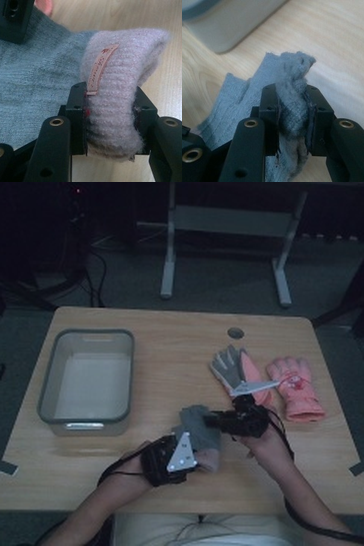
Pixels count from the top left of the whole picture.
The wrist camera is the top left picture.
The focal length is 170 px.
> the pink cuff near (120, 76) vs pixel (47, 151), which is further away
The pink cuff near (120, 76).
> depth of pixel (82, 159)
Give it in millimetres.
It's 144 mm away.
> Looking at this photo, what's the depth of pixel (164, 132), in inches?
Around 2.6 in.
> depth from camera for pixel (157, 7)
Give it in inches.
Estimated at 8.3 in.
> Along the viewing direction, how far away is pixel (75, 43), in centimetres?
Looks like 13.0 cm.
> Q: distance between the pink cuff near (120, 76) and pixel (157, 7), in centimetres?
It's about 17.7 cm.
